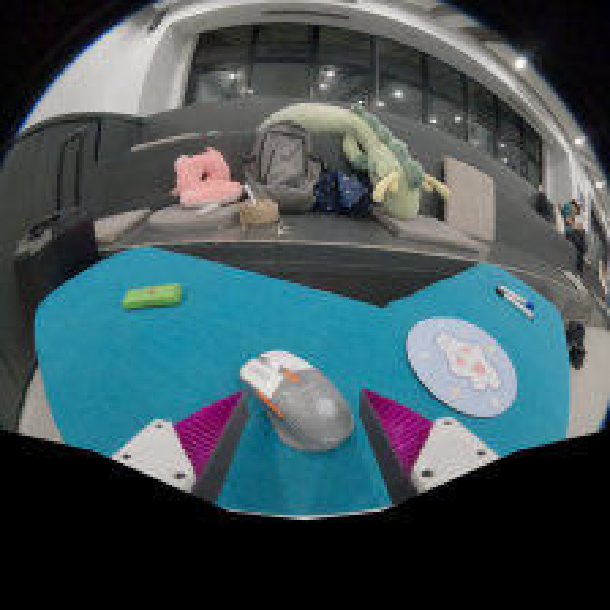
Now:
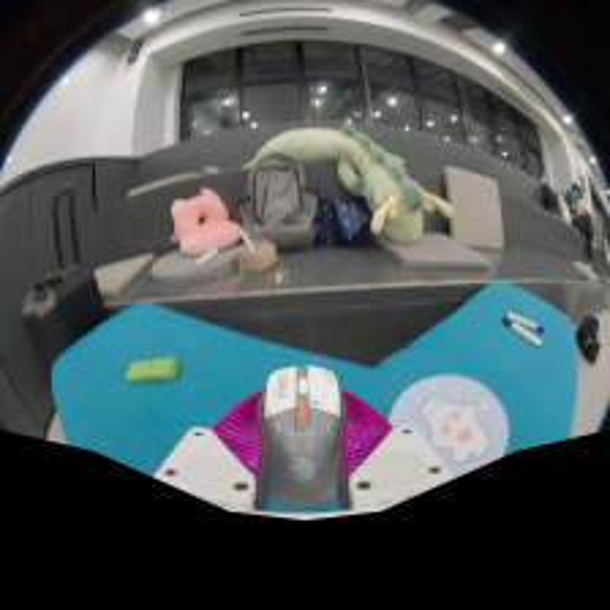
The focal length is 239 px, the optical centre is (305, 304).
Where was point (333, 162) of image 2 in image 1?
[339, 136]
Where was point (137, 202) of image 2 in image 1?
[140, 157]
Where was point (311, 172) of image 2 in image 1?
[317, 143]
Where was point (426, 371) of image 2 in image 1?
[432, 314]
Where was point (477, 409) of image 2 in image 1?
[484, 349]
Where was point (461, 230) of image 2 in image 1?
[455, 216]
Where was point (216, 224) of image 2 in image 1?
[218, 182]
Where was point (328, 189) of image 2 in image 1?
[331, 160]
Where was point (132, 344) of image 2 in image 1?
[128, 277]
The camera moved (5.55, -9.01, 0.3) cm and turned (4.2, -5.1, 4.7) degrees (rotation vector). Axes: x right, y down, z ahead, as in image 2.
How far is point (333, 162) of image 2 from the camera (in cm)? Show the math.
Match in image 1: (339, 136)
Lens distortion: too large to triangulate
Depth by eye ≈ 99.3 cm
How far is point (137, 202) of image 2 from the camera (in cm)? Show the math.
Match in image 1: (140, 157)
Lens distortion: too large to triangulate
Depth by eye ≈ 97.2 cm
